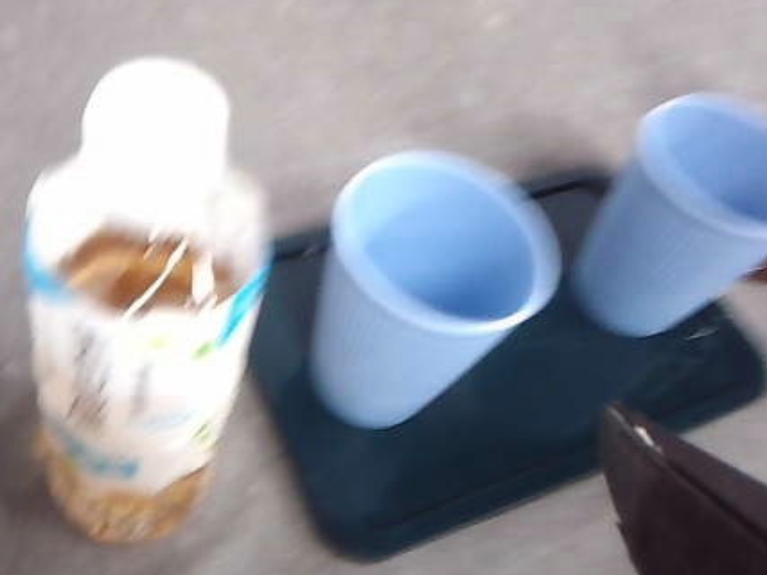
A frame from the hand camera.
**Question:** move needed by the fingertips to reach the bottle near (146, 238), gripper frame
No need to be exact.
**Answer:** Left by 0.04 m, then up by 0.00 m, then forward by 0.07 m

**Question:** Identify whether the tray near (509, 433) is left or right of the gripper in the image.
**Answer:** Right

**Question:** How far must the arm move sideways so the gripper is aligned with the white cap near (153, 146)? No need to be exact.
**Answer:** Left by 0.03 m

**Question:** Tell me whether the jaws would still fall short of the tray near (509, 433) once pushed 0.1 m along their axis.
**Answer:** Yes

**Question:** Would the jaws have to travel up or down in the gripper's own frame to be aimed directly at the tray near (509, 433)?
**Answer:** Down

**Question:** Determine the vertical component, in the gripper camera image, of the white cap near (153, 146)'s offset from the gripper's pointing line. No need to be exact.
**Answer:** Up by 0.03 m

